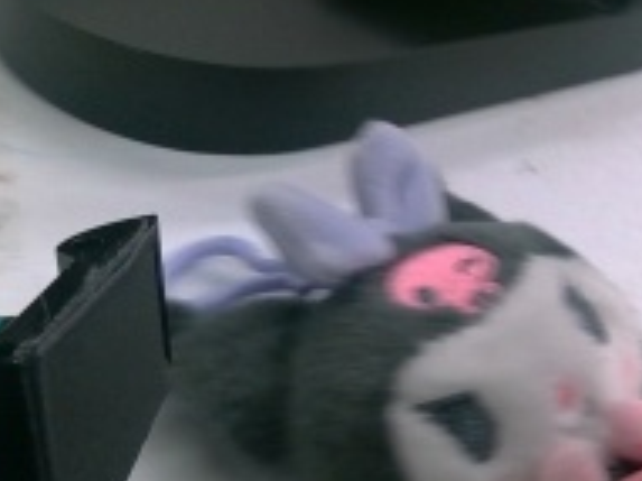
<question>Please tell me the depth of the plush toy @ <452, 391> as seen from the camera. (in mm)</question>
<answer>112 millimetres</answer>
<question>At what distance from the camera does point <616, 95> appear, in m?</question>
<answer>0.272 metres</answer>
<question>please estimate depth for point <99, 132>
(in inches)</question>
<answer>8.3 inches</answer>
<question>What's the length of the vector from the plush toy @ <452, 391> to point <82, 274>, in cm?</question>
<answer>5.8 centimetres</answer>
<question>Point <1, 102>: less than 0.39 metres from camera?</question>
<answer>Yes</answer>
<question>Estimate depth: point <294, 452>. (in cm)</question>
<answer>12.3 centimetres</answer>
